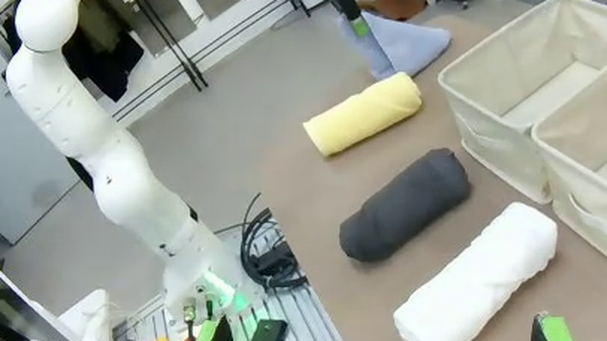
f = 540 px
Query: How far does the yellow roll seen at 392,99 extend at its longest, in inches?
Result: 8.2in
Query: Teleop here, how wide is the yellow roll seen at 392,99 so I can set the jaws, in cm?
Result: 7.6cm
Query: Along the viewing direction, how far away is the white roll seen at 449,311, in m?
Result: 0.594m
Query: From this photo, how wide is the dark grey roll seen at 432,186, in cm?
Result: 8.2cm
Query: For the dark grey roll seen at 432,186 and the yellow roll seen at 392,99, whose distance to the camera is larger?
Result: The yellow roll
